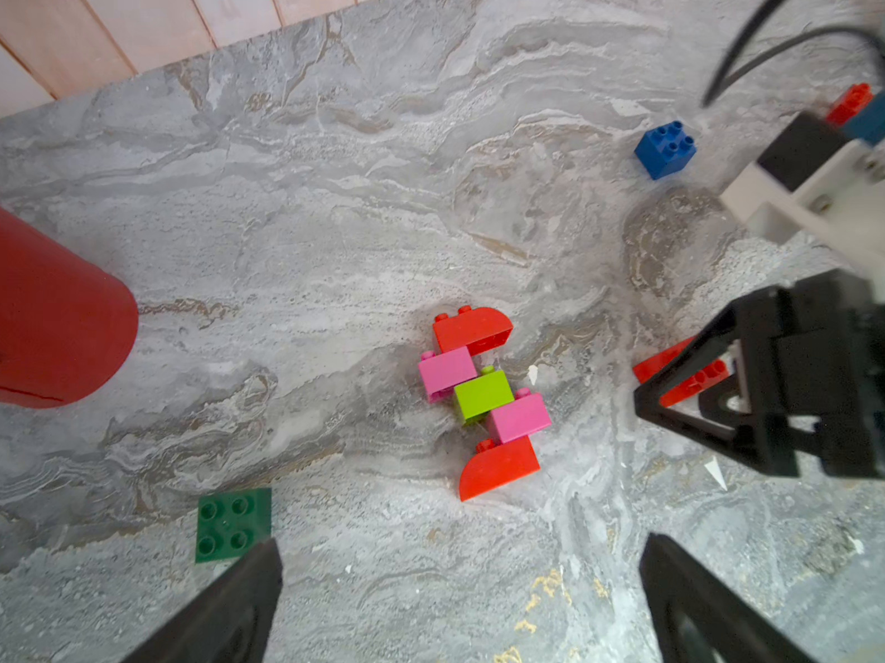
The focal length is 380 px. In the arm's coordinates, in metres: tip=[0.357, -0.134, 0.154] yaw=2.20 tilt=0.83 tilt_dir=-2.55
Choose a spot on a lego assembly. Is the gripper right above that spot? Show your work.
Lego assembly: pixel (482, 399)
Where the gripper would land: (451, 520)
Offset right in the picture ≈ 0.017 m
Offset up in the picture ≈ 0.063 m
Picture right, in the arm's axes = (cos(yaw), sin(yaw)) = (cos(2.20), sin(2.20)) = (-0.589, 0.808)
Picture up, in the arm's axes = (-sin(yaw), cos(yaw)) = (-0.808, -0.589)
Move = offset right · picture right + offset up · picture up = 0.017 · (-0.589, 0.808) + 0.063 · (-0.808, -0.589) = (-0.061, -0.023) m
Target = tip + move = (0.357, -0.134) + (-0.061, -0.023) = (0.296, -0.157) m
Length of the move = √((-0.061)² + (-0.023)²) = 0.065 m
Lined up (within 0.02 m)? 0.065 ≥ 0.02, so no
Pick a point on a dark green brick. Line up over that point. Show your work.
Dark green brick: pixel (233, 523)
Where the gripper would land: (451, 520)
Offset right in the picture ≈ -0.117 m
Offset up in the picture ≈ 0.001 m
Picture right, in the arm's axes = (cos(yaw), sin(yaw)) = (cos(2.20), sin(2.20)) = (-0.589, 0.808)
Picture up, in the arm's axes = (-sin(yaw), cos(yaw)) = (-0.808, -0.589)
Move = offset right · picture right + offset up · picture up = -0.117 · (-0.589, 0.808) + 0.001 · (-0.808, -0.589) = (0.068, -0.095) m
Target = tip + move = (0.357, -0.134) + (0.068, -0.095) = (0.425, -0.229) m
Length of the move = √(0.068² + (-0.095)²) = 0.117 m
Lined up already (within 0.02 m)? 0.117 ≥ 0.02, so no
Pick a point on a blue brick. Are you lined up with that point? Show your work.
Blue brick: pixel (666, 147)
Where the gripper would land: (451, 520)
Offset right in the picture ≈ 0.169 m
Offset up in the picture ≈ 0.254 m
Picture right, in the arm's axes = (cos(yaw), sin(yaw)) = (cos(2.20), sin(2.20)) = (-0.589, 0.808)
Picture up, in the arm's axes = (-sin(yaw), cos(yaw)) = (-0.808, -0.589)
Move = offset right · picture right + offset up · picture up = 0.169 · (-0.589, 0.808) + 0.254 · (-0.808, -0.589) = (-0.305, -0.013) m
Target = tip + move = (0.357, -0.134) + (-0.305, -0.013) = (0.052, -0.147) m
Length of the move = √((-0.305)² + (-0.013)²) = 0.305 m
Lined up (within 0.02 m)? 0.305 ≥ 0.02, so no
